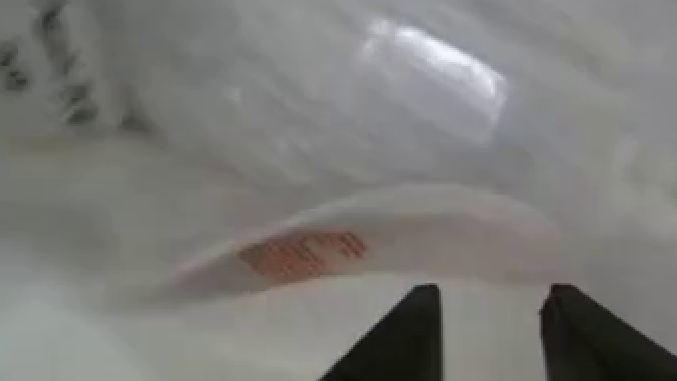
The distance between the lens and point <431, 215> is 18.0 cm.
The 3D distance between point <105, 279> and point <89, 151> comes to 3.8 cm.
Relative to the camera, point <89, 151> sits at a depth of 20.3 cm.
Looking through the camera, point <165, 253> is about 19.3 cm away.
